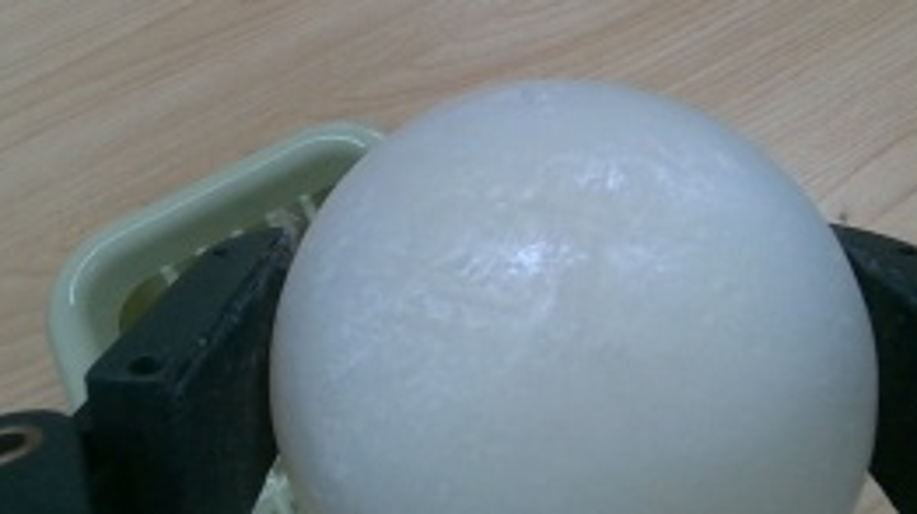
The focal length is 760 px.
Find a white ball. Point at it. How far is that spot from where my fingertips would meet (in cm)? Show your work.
Where the fingertips would meet: pixel (545, 274), depth ≈ 11.2 cm
White ball: pixel (575, 379), depth ≈ 6.7 cm
Forward = object depth − fingertip depth = 6.7 − 11.2 = -4.5 cm
Right of the fingertips ≈ -0.2 cm
Down from the fingertips ≈ 0.7 cm
Distance = √(forward² + right² + down²) = √((-4.5)² + (-0.2)² + 0.7²) = 4.6 cm
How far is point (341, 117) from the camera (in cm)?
21.2
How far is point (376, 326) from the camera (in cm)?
7.2
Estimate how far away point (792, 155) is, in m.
0.205
